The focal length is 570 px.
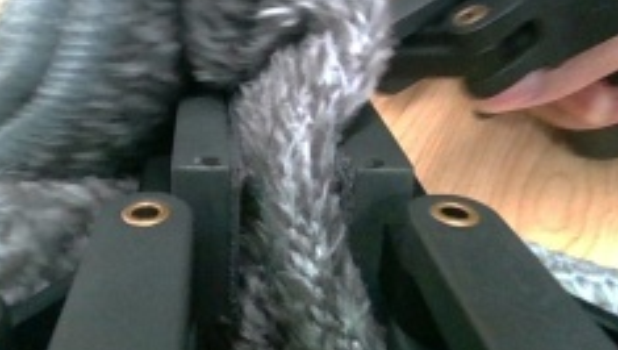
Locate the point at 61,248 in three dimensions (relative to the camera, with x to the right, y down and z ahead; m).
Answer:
(-0.042, 0.013, 0.093)

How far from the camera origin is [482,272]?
0.224ft

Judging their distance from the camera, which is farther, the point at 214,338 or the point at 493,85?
the point at 493,85

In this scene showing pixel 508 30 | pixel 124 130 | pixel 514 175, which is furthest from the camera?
pixel 514 175

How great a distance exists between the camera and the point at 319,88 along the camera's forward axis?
0.294 feet

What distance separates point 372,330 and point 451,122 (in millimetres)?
148

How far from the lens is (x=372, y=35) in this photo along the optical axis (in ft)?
0.314

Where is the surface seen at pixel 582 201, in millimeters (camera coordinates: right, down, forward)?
(93, 8, 211)

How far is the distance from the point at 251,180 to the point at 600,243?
15.7 cm

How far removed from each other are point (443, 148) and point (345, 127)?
125 millimetres

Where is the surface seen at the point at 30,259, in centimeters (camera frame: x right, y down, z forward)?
(-4.6, 1.4, 9.1)

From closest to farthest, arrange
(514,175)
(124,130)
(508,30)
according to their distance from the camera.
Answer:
1. (124,130)
2. (508,30)
3. (514,175)

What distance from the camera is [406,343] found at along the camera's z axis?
7.8cm

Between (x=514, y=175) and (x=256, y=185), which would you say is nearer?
(x=256, y=185)

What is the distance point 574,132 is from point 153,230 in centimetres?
17.4

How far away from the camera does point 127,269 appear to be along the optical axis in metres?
0.064

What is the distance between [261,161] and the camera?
8.8 cm

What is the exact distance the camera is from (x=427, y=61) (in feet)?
0.432

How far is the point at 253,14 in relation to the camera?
0.302 ft

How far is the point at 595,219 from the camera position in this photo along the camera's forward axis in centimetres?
20.8

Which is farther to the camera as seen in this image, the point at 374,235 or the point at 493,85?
the point at 493,85

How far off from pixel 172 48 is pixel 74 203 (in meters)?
0.032
